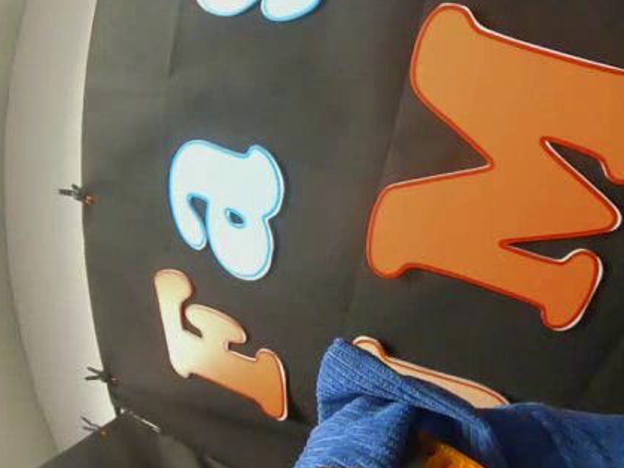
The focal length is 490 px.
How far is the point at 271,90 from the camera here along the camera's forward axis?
65.4 centimetres

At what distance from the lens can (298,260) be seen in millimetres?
708

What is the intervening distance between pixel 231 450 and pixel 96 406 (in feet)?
1.764

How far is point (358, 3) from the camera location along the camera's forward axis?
545mm

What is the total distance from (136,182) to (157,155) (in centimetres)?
9.6

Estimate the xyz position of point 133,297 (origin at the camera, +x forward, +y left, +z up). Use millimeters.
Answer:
(1009, 403, -159)

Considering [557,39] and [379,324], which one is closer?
[557,39]

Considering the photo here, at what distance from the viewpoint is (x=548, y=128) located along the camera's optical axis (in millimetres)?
469

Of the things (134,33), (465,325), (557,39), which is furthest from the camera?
(134,33)

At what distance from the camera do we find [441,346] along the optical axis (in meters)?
0.619

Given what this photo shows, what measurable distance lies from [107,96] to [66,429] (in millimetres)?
1155

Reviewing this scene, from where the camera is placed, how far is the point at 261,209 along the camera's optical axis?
723mm

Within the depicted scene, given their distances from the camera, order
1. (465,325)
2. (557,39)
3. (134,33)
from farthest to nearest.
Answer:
1. (134,33)
2. (465,325)
3. (557,39)

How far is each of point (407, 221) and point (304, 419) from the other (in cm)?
47.7

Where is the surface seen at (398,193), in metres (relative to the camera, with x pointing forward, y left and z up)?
(0.586, -0.107, 0.058)

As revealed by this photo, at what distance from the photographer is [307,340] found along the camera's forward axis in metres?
0.747

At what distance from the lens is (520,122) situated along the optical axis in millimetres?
482

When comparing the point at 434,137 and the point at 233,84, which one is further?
the point at 233,84

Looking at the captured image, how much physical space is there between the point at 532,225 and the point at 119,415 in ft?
4.154

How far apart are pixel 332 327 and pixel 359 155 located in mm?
295

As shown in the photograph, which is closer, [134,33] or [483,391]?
[483,391]

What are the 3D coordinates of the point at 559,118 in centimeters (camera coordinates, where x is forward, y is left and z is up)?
(45.9, -26.8, 14.6)

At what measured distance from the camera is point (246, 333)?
829 millimetres
